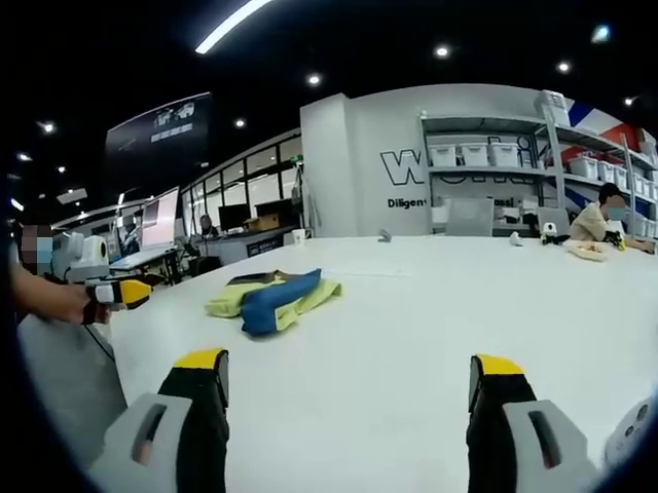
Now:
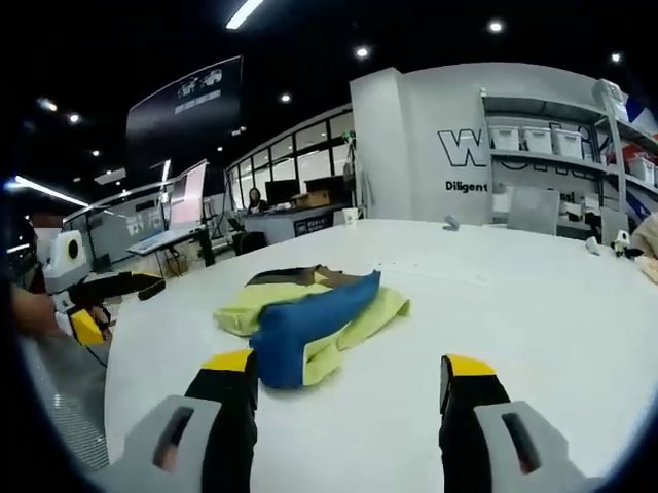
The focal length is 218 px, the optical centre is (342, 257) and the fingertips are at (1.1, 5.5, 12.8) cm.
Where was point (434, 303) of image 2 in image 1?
[360, 288]
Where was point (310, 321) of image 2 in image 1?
[277, 296]
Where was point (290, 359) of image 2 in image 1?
[266, 317]
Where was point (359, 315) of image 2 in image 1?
[308, 294]
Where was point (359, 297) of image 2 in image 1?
[307, 284]
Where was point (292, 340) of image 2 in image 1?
[266, 306]
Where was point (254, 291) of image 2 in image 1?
[233, 288]
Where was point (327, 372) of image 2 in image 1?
[289, 323]
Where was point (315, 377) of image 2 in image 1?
[283, 325]
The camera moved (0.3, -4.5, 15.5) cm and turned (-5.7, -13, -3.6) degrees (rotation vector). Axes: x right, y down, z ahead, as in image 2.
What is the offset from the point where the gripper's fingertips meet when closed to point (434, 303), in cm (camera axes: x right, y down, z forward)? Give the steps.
Same point in image 1: (360, 288)
Lens distortion: too large to triangulate
Estimated depth ≈ 31.1 cm
Right of the camera ≈ 14.3 cm
Down from the camera ≈ 7.1 cm
Offset = (right, down, depth) - fingertips = (14.3, 7.1, 31.1) - (1.1, 5.5, 12.8) = (13.2, 1.6, 18.3) cm
Between the fingers? no
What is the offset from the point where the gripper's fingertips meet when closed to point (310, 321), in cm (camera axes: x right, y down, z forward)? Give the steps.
Same point in image 1: (277, 296)
Lens distortion: small
With the camera's turn undone = (277, 296) rotated by (5.7, 13, 3.6) degrees = (327, 270)
Disparity in y = 270 - 321 = -51 px
Pixels from centre = 270 - 257 = 13 px
Depth = (focal length × move down - pixels from centre × move ahead) / disparity = (218 × (-4.5) - 13 × 15.5) / (-51) = (-981 - 201.5) / (-51) = -1182.5 / (-51) = 23.2 cm
Right of the camera ≈ -3.4 cm
Down from the camera ≈ 7.0 cm
Offset = (right, down, depth) - fingertips = (-3.4, 7.0, 23.2) - (1.1, 5.5, 12.8) = (-4.5, 1.5, 10.4) cm
Between the fingers? no
